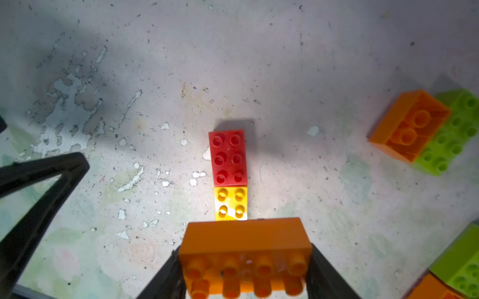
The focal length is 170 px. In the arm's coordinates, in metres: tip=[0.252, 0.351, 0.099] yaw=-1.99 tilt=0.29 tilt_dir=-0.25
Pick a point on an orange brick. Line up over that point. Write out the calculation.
Orange brick: pixel (246, 256)
Where the gripper would land: (242, 249)
Error right in the image ≈ 0.003 m
Error up in the image ≈ 0.009 m (as if seen from straight overhead; perspective puts the point's pixel below the landing spot)
Image right, in the arm's axes = (cos(yaw), sin(yaw)) = (cos(-1.99), sin(-1.99)) = (-0.407, -0.913)
Image up, in the arm's axes = (-sin(yaw), cos(yaw)) = (0.913, -0.407)
Move = error right × image right + error up × image up = 0.003 × (-0.407, -0.913) + 0.009 × (0.913, -0.407) = (0.007, -0.006) m
New position = tip + move = (0.252, 0.351) + (0.007, -0.006) = (0.259, 0.345) m
Distance to move = √(0.007² + (-0.006)²) = 0.009 m
Lined up already (within 0.02 m)? 0.009 < 0.02, so yes
